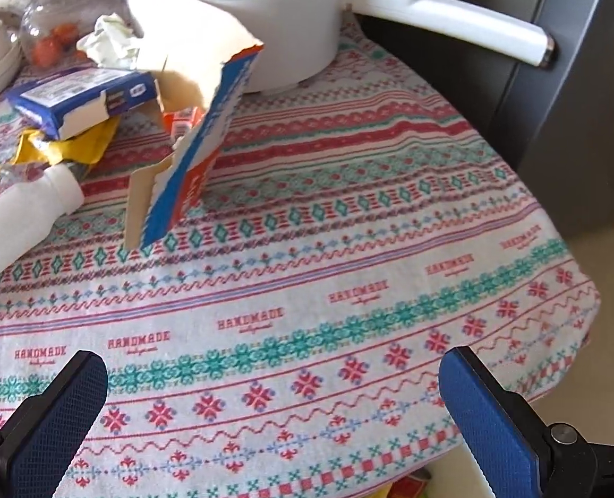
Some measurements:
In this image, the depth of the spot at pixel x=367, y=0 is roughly 0.29 m.
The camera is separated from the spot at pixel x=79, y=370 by 0.08 m.
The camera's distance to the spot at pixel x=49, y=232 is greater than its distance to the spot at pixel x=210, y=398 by 0.04 m.
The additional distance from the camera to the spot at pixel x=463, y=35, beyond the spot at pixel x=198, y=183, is 0.06 m.
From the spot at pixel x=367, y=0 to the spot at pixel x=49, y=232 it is 0.33 m.
